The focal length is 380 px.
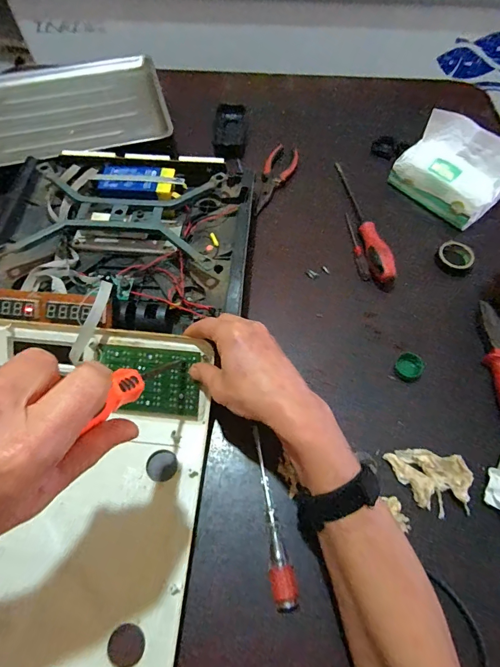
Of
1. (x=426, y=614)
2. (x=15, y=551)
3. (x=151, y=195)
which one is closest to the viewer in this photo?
(x=426, y=614)

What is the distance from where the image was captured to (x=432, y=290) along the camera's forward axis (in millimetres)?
512

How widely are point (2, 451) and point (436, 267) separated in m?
0.54

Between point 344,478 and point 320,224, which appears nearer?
point 344,478

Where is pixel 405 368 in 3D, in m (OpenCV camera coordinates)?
(0.186, 0.042, 0.454)

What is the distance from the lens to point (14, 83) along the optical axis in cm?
67.7

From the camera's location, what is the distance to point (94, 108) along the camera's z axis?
653 mm

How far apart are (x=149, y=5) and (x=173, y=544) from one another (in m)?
1.34

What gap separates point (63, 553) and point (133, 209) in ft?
1.29

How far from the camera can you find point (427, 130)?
56.7 centimetres

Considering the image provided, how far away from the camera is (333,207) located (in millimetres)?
577

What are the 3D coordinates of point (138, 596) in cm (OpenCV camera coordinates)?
(-10.1, 23.9, 34.4)

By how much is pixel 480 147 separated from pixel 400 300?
0.25 metres

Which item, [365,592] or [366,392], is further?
[366,392]

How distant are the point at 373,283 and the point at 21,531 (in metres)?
0.49

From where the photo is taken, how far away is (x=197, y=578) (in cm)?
36.1

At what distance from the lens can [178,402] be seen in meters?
0.41

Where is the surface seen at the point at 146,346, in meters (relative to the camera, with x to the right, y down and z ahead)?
(-0.112, 0.014, 0.409)

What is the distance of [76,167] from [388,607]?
0.64 m

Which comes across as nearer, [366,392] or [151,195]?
[366,392]

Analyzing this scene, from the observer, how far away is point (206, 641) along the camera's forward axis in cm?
33.7

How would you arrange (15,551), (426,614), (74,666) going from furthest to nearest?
(15,551) → (74,666) → (426,614)

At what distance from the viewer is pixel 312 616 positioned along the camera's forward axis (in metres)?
0.34
